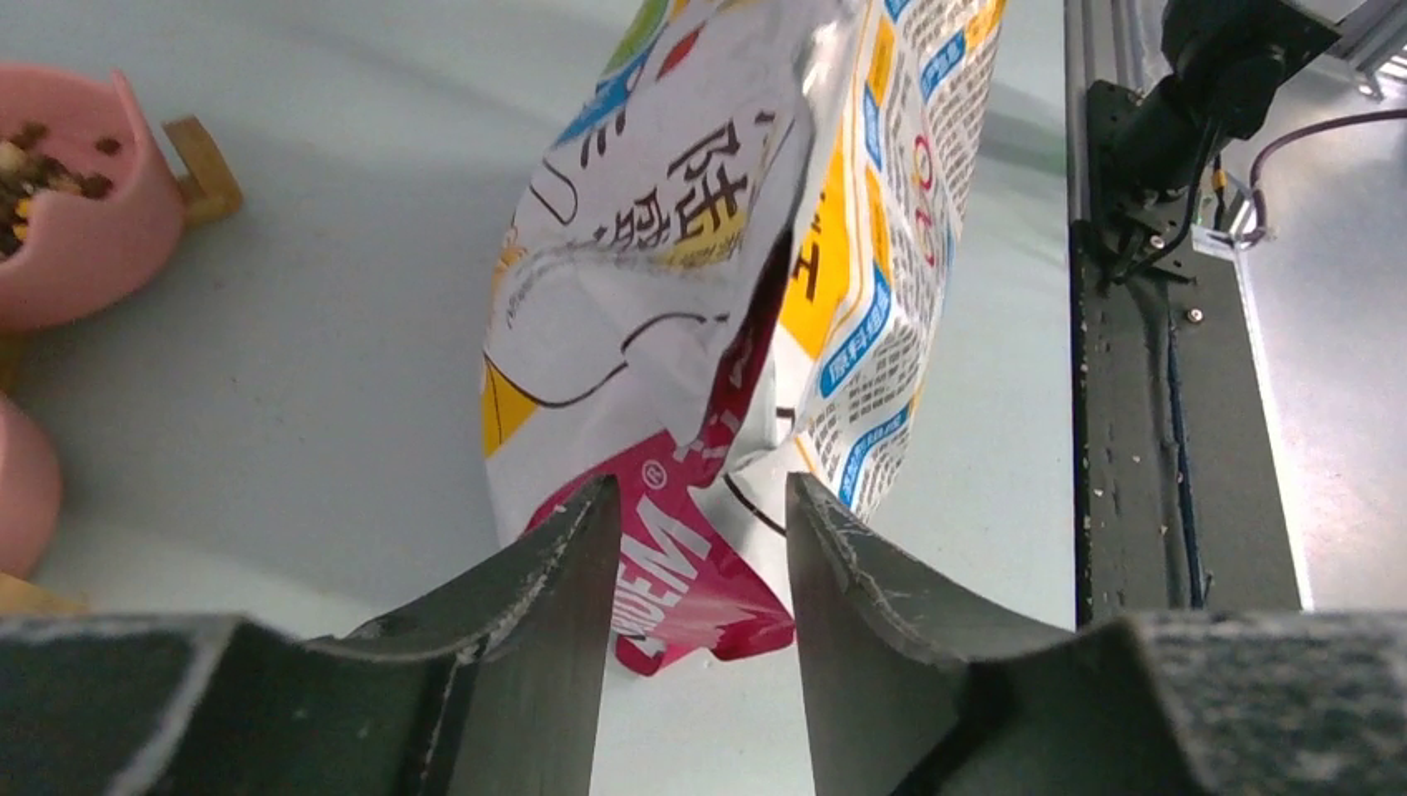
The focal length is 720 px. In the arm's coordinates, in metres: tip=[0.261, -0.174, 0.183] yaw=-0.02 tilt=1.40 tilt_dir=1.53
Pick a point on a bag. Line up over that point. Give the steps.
Bag: at (714, 249)
Going straight down, the gripper lands at: (701, 490)
Error right in the image ≈ -0.002 m
Error up in the image ≈ 0.041 m
Image right, in the arm's axes = (cos(yaw), sin(yaw)) = (cos(-0.02), sin(-0.02)) = (1.000, -0.020)
Image up, in the arm's axes = (-sin(yaw), cos(yaw)) = (0.020, 1.000)
Move = error right × image right + error up × image up = -0.002 × (1.000, -0.020) + 0.041 × (0.020, 1.000) = (-0.001, 0.041) m
Goal = tip + move = (0.261, -0.174) + (-0.001, 0.041) = (0.260, -0.133) m
Length of the move = √((-0.001)² + 0.041²) = 0.041 m
Lined up already (within 0.02 m)? 0.041 ≥ 0.02, so no
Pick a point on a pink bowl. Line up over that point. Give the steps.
Pink bowl: at (103, 249)
Going straight down, the gripper lands at: (701, 490)
Error right in the image ≈ -0.240 m
Error up in the image ≈ 0.149 m
Image right, in the arm's axes = (cos(yaw), sin(yaw)) = (cos(-0.02), sin(-0.02)) = (1.000, -0.020)
Image up, in the arm's axes = (-sin(yaw), cos(yaw)) = (0.020, 1.000)
Move = error right × image right + error up × image up = -0.240 × (1.000, -0.020) + 0.149 × (0.020, 1.000) = (-0.237, 0.154) m
Goal = tip + move = (0.261, -0.174) + (-0.237, 0.154) = (0.024, -0.020) m
Length of the move = √((-0.237)² + 0.154²) = 0.283 m
Lined up already (within 0.02 m)? 0.283 ≥ 0.02, so no
